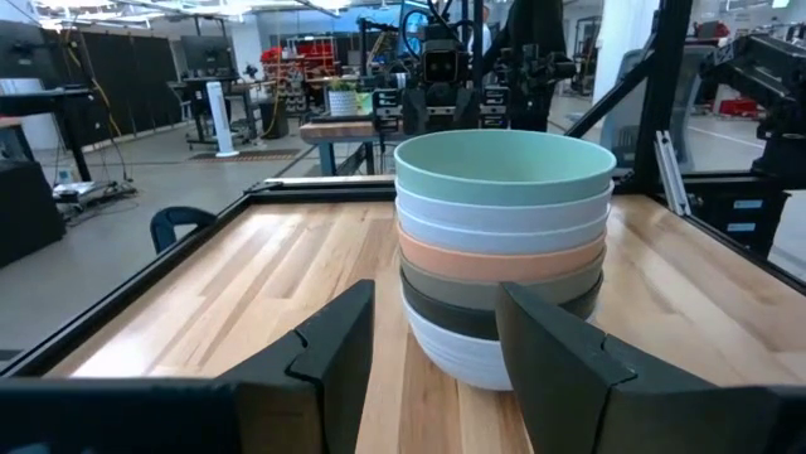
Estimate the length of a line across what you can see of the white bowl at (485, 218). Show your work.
Real span ≈ 13.1 cm
Opposite edges: (399, 206), (607, 208)
Apparent span = √((607 - 399)² + (208 - 206)²) = 208 px
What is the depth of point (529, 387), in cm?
8.6
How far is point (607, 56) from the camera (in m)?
3.010
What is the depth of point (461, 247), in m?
0.245
